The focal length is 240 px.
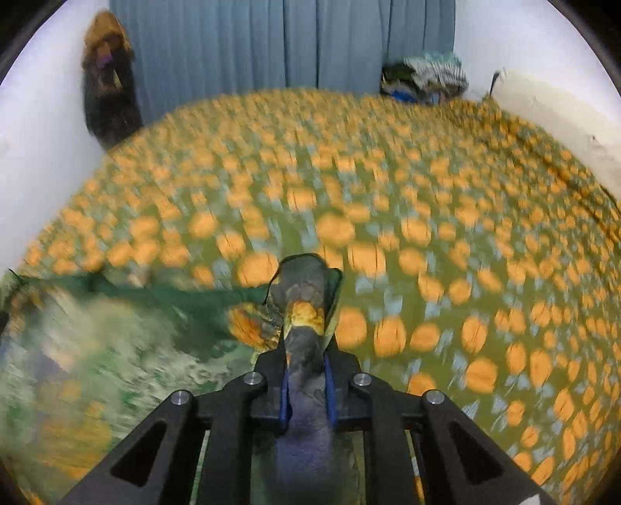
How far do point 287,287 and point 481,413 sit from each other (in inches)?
8.33

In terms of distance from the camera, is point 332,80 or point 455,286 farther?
point 332,80

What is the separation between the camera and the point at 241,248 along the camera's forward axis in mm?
280

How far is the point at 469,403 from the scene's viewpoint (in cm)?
15.2

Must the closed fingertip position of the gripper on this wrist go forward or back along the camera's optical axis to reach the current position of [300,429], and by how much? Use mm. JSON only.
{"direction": "back", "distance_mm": 61}

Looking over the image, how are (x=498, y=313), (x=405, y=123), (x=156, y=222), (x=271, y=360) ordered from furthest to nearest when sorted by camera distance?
(x=405, y=123) > (x=156, y=222) > (x=498, y=313) > (x=271, y=360)

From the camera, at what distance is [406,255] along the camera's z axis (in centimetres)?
27.6

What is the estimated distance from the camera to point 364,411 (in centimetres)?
6.4

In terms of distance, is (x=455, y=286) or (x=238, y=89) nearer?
(x=455, y=286)

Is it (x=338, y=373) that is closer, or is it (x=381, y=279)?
(x=338, y=373)

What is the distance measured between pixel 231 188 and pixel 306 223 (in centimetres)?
16.0

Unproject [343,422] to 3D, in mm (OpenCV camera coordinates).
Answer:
(12, 47, 62)

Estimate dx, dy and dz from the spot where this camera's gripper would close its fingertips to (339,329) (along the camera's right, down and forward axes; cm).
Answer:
(3.2, 2.0, 8.6)

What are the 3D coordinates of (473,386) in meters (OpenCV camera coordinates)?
(0.159, 0.111, 0.162)

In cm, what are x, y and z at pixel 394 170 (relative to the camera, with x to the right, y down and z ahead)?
(18.9, -20.4, 44.2)

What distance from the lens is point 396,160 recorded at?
18.93 inches

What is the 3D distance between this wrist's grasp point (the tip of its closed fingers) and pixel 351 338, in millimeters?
94

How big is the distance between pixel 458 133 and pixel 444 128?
66 millimetres

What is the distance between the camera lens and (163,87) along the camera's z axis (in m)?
1.412

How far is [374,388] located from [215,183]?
41.6 centimetres

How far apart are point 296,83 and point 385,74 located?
2.451 ft

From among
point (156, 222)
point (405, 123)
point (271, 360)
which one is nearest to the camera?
point (271, 360)

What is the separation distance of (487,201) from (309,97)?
3.210ft

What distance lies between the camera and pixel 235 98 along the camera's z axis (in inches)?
40.41

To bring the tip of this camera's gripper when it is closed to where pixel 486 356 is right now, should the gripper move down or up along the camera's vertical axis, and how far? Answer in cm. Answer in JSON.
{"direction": "down", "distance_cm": 5.4}

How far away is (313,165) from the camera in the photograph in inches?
17.08

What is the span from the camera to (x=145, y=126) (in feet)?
5.499
